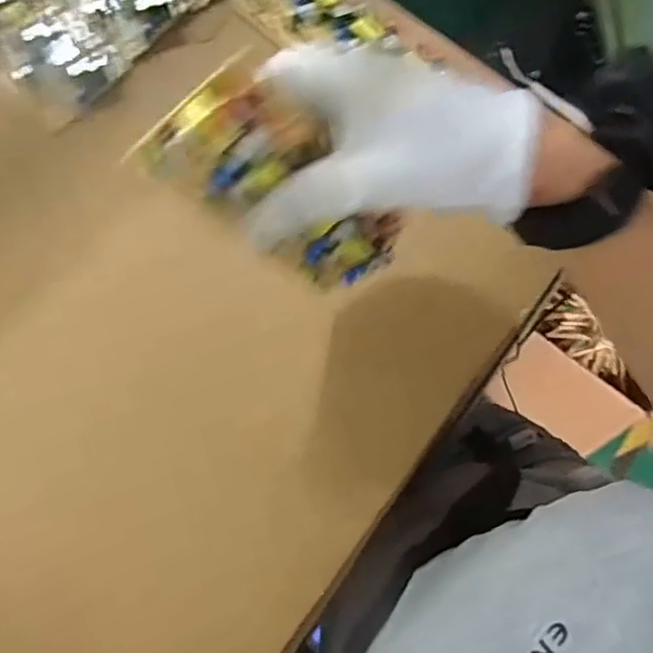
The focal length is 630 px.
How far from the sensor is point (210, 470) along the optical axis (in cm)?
44.4

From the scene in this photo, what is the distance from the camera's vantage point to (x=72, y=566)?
0.385m

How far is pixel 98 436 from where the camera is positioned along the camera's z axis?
0.409 m

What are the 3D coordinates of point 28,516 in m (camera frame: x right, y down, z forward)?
(-0.159, 0.102, 0.377)

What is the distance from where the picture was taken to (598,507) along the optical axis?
0.254 m

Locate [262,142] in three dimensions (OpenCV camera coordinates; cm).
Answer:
(-2.3, -7.1, 24.1)

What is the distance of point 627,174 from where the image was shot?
0.806 feet

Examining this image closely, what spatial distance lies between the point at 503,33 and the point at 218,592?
0.667 m

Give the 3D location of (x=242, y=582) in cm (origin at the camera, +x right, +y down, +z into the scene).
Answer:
(-5.0, 16.4, 43.4)

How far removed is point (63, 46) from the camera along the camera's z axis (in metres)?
0.370

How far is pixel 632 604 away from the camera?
207mm

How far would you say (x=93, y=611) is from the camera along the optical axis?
0.385m

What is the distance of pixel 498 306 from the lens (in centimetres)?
34.3

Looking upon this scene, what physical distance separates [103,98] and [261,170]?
0.174m
